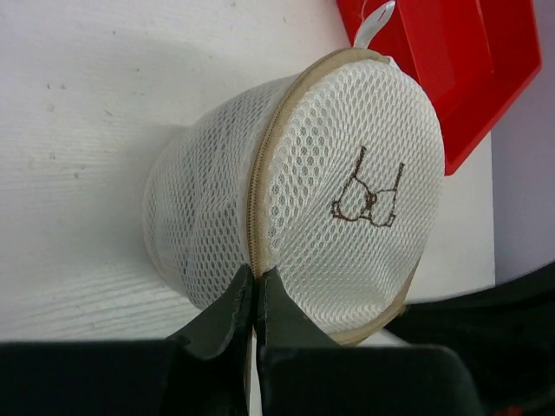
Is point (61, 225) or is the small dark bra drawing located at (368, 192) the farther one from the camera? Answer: The farther one is point (61, 225).
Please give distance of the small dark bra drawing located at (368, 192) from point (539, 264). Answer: Roughly 0.680m.
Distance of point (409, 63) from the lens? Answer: About 0.350m from the camera.
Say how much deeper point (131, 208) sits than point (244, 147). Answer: My estimate is 0.104m.
